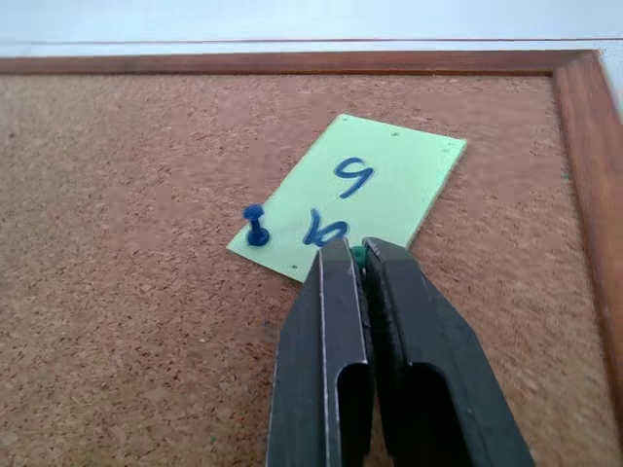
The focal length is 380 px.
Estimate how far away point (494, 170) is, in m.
0.130
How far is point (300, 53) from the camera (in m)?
0.201
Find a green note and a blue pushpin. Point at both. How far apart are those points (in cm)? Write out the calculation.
Green note: pixel (368, 180), depth ~ 13.6 cm
Blue pushpin: pixel (258, 237), depth ~ 12.5 cm
Gap in the image plane ~ 4.3 cm
Depth gap = 13.6 - 12.5 = 1.1 cm
Total distance = sqrt(gap in the image plane**2 + depth gap**2) = sqrt(4.3**2 + 1.1**2) = 4.4 cm
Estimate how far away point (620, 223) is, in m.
0.106
